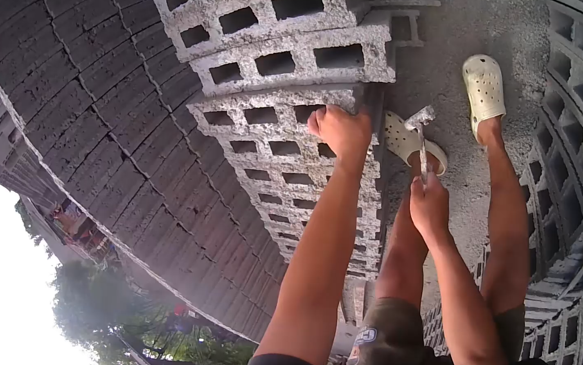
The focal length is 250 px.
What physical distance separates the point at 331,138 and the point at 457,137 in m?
0.466

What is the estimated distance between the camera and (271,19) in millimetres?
347

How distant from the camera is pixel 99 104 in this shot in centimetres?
51.4

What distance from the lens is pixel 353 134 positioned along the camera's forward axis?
1.212 feet

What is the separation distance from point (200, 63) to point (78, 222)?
33.194ft

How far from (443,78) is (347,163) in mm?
421

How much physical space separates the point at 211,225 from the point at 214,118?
21.41 inches

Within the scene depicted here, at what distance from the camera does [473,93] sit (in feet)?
1.435

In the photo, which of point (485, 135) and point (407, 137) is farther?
point (407, 137)

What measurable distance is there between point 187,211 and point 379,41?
795 mm

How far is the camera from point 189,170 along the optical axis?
32.61 inches

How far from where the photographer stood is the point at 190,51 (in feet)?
1.495

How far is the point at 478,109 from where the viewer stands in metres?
0.450

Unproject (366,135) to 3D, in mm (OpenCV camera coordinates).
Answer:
(120, -74, 383)

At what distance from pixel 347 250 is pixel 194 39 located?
0.487 metres

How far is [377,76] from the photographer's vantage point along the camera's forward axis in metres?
0.356

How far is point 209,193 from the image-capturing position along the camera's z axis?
93.9cm

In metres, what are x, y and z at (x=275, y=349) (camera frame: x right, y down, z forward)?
(-0.015, 0.164, 0.206)

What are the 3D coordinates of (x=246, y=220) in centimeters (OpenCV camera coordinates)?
(-21.6, 18.5, 118.5)
